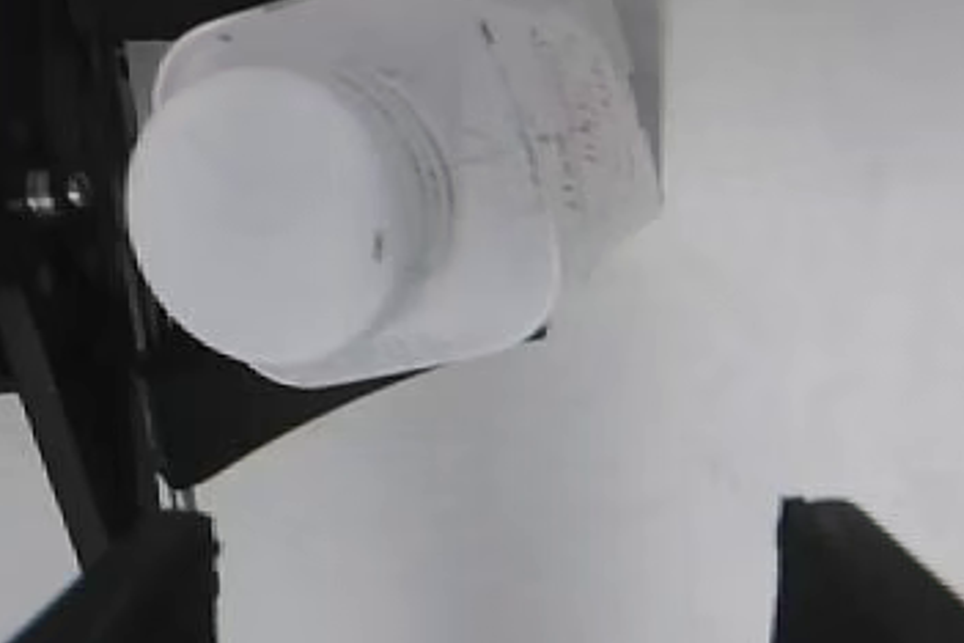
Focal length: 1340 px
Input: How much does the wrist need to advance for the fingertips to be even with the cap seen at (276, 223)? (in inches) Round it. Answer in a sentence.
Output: In the pointing direction, the distance still to close between the jaws and the cap seen at (276, 223) is 2 in.
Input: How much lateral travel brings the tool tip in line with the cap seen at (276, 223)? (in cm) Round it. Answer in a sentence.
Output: To line the gripper up with the cap seen at (276, 223), it needs to move 3 cm left.
